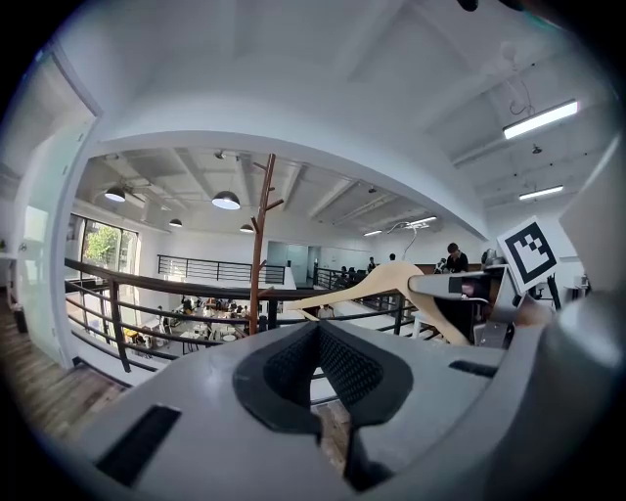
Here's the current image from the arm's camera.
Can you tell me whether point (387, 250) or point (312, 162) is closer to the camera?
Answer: Point (312, 162).
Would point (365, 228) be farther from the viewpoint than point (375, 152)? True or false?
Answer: True.
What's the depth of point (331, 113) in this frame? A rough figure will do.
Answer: Roughly 1.3 m.
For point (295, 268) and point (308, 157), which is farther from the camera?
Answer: Point (295, 268).
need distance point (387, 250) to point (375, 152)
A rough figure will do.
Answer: Roughly 5.6 m.
